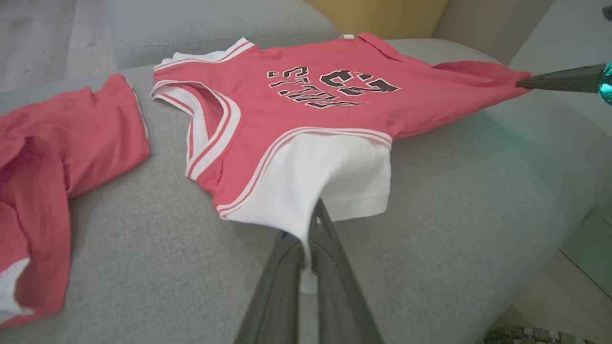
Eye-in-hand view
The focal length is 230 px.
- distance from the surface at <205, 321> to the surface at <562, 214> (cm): 41.2
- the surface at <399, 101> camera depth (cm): 24.4
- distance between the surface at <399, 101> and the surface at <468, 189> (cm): 12.5
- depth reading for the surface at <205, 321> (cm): 15.0
